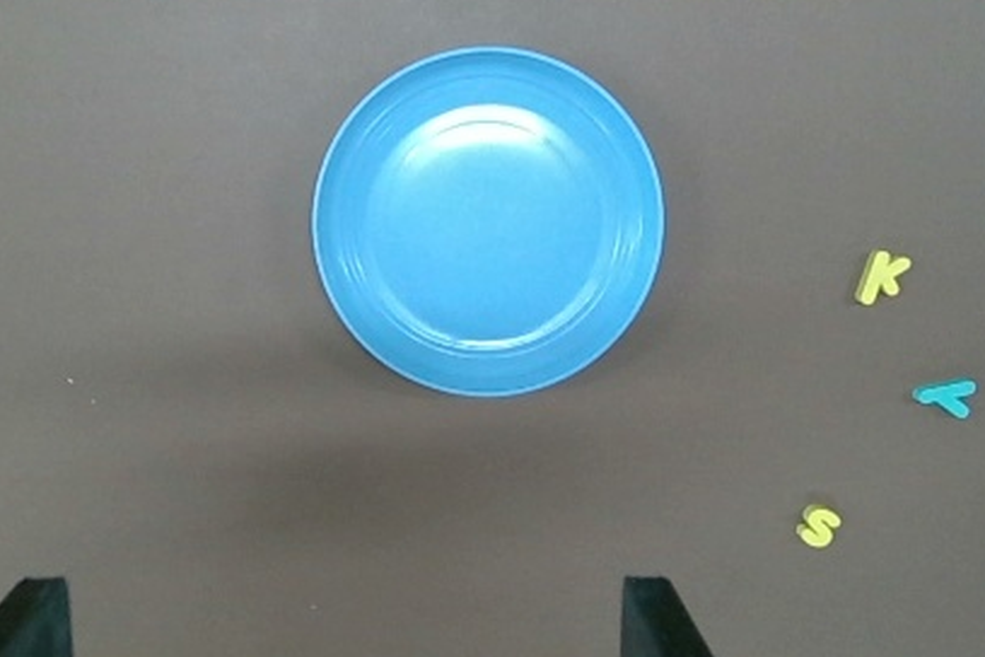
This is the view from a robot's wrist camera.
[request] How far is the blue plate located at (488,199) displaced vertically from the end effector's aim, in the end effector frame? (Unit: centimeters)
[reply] Up: 5.5cm.
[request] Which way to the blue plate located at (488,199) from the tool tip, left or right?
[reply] Right.
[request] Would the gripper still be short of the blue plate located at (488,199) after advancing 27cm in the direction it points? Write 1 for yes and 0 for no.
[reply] 1
